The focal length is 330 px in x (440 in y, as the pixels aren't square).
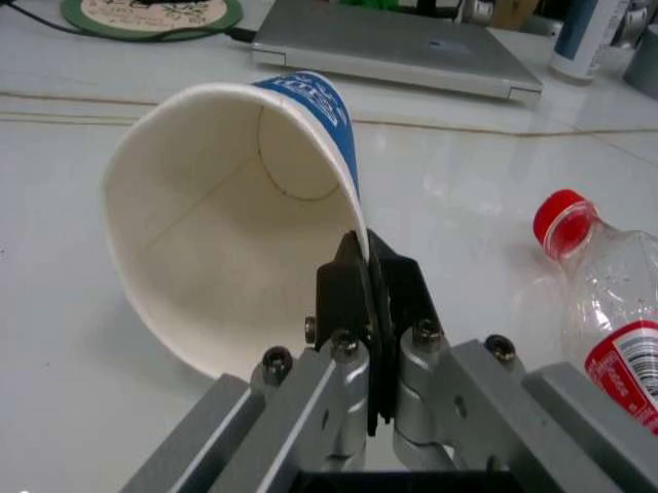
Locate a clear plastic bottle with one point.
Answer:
(606, 297)

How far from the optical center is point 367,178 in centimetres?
24.2

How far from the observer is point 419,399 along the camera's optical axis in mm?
89

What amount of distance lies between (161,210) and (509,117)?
1.074 ft

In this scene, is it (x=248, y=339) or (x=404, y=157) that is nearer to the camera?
(x=248, y=339)

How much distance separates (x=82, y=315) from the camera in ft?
0.505

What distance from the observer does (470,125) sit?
30.8cm

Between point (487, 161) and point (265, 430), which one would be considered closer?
point (265, 430)

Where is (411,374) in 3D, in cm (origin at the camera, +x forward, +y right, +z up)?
(8.8, 2.3, -2.5)

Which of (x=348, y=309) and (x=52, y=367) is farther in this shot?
(x=52, y=367)

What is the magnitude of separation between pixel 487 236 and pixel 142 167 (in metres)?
0.197

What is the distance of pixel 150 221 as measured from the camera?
13.0 cm

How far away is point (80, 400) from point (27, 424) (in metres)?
0.017

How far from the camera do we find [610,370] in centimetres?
12.8

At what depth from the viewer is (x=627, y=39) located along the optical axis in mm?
671

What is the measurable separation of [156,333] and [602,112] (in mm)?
456

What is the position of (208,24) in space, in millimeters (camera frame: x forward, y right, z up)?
(409, -145, 208)

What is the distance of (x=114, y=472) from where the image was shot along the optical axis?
0.386 feet
